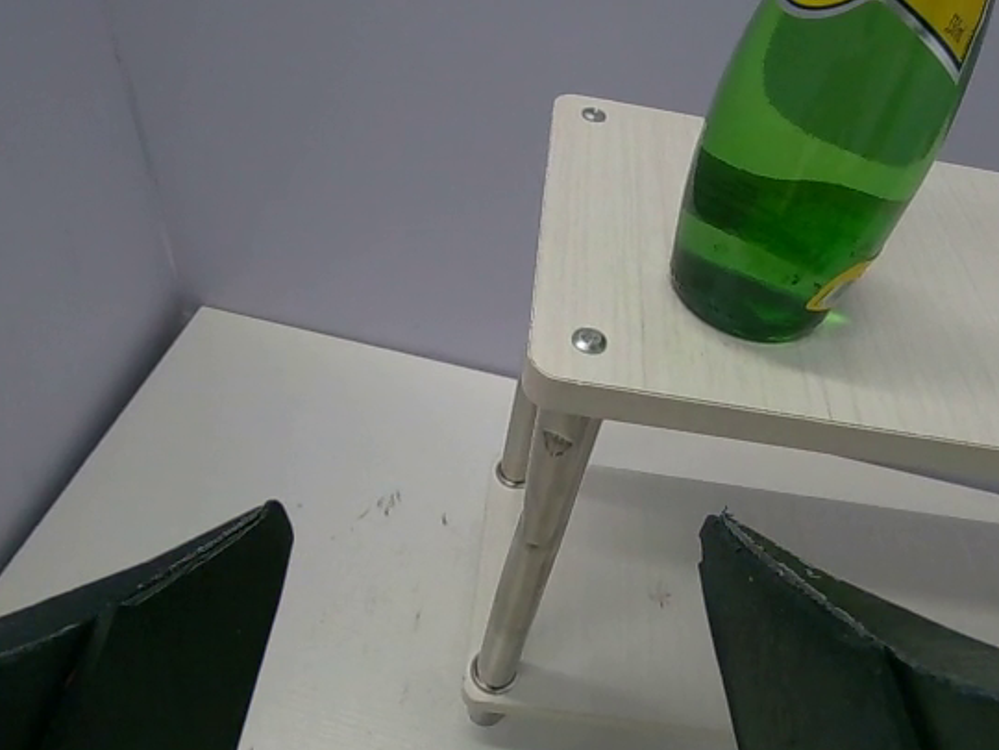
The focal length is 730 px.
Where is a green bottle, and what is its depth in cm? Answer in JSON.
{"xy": [838, 99], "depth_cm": 18.8}
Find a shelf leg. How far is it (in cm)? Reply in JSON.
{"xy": [563, 445], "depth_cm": 26.5}
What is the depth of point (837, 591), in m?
0.100
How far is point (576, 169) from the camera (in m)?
0.311
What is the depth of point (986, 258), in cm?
31.2
